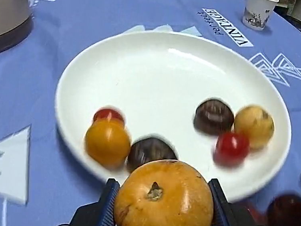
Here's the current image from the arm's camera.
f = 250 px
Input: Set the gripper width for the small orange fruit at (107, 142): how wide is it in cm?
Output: 3.8 centimetres
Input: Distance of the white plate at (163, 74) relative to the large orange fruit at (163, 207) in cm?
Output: 24.8 centimetres
